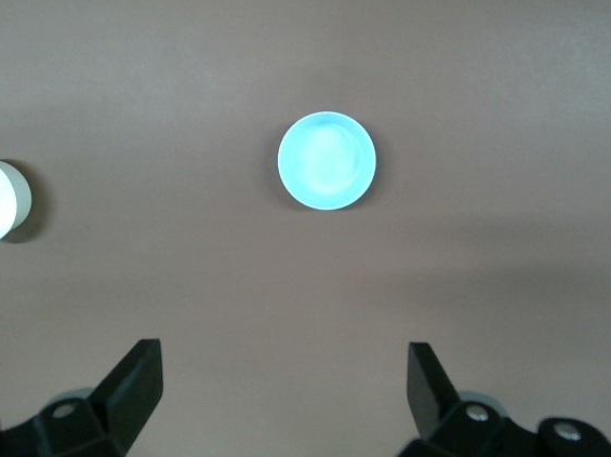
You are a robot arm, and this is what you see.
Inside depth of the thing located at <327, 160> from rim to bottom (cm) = 2.5
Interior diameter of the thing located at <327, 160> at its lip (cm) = 11.5
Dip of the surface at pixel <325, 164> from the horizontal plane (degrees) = 1
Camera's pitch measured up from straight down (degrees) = 13
